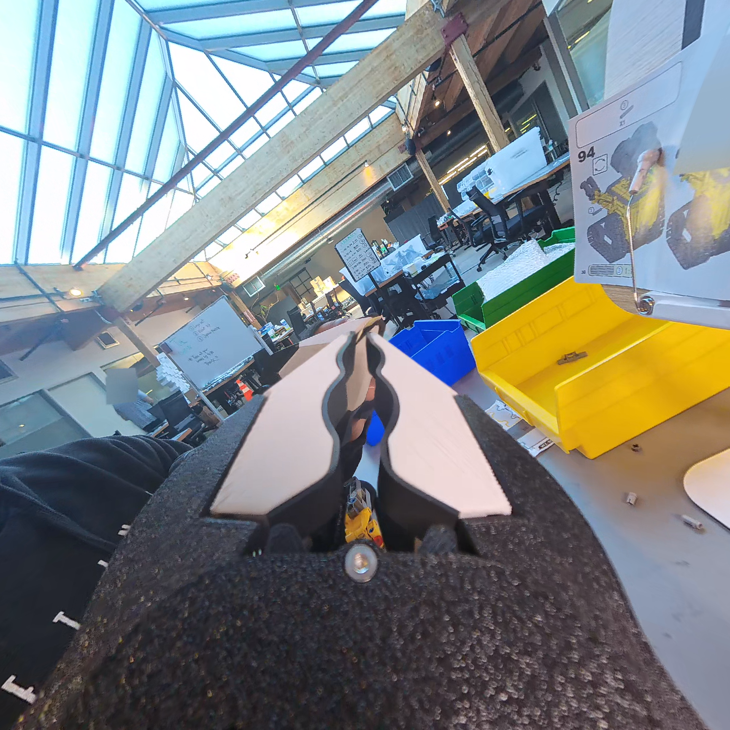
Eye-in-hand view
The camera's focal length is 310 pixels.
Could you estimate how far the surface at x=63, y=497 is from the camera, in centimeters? about 29.7 centimeters
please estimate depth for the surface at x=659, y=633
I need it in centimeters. about 18.9 centimeters
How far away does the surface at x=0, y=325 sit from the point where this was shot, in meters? about 4.169 meters
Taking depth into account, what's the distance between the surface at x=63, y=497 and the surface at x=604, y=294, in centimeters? about 70.1 centimeters
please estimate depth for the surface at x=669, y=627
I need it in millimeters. about 188 millimeters
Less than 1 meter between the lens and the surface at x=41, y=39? nope
